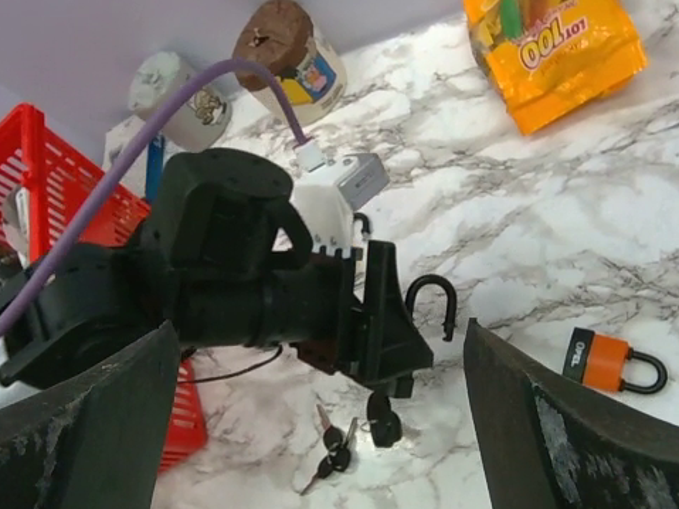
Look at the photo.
Q: Is point (399, 65) in excess of 1000 mm from the lens?
A: No
B: Yes
A: A
Q: For my depth test, please say which of point (133, 48) and point (313, 494) is the farther object.
A: point (133, 48)
B: point (313, 494)
A: A
Q: Please compare point (367, 445) and point (122, 479) and say which is nearer to the camera.
A: point (367, 445)
B: point (122, 479)
A: B
Q: Please compute the straight-line distance between point (133, 48) and point (399, 65).
A: 857 mm
B: 395 mm
A: B
